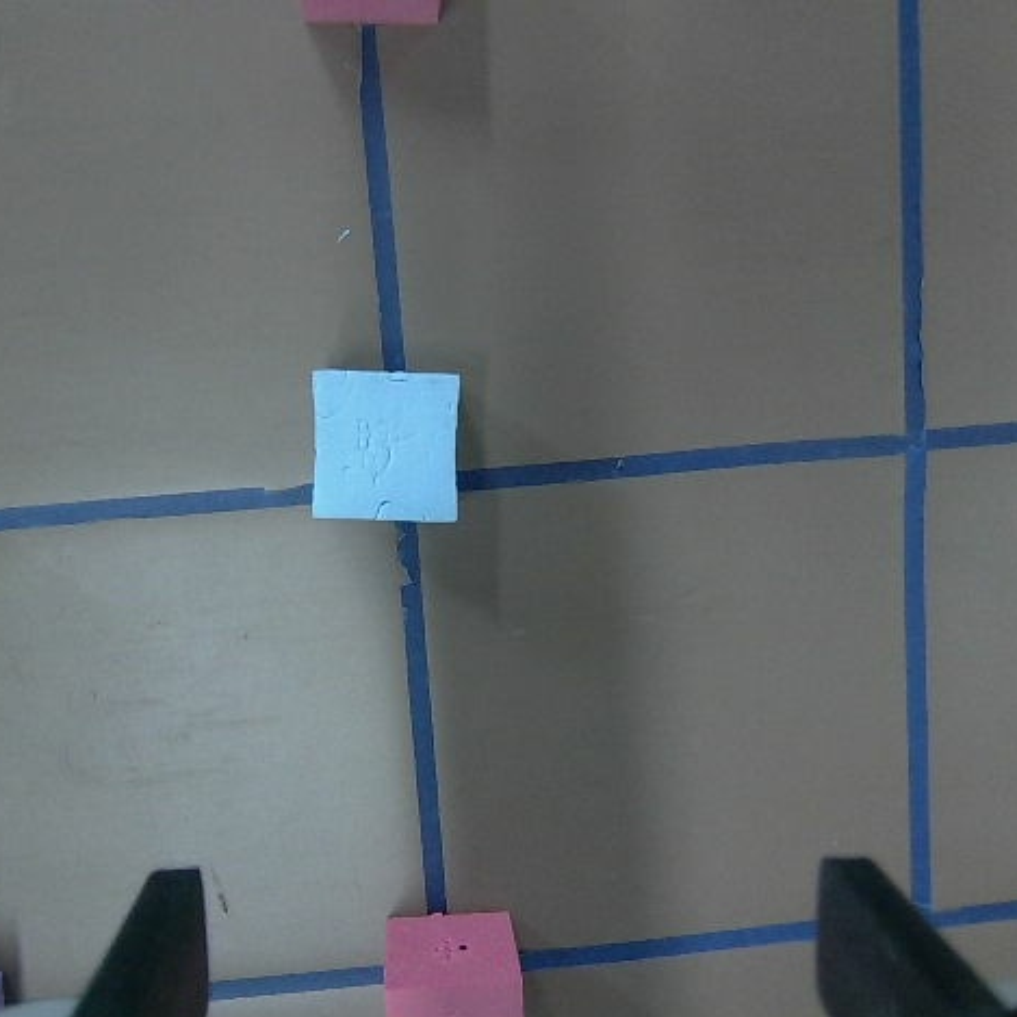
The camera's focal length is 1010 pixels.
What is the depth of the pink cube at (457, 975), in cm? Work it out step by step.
Actual span ≈ 6.0 cm
Edges: (384, 975), (521, 975)
Span in the image = 521 - 384 = 137 px
Distance = focal length × actual span / span in the image = 1010 × 6.0 / 137 = 44.2 cm
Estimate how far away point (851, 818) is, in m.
0.49
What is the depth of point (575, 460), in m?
0.47
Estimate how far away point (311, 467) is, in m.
0.47
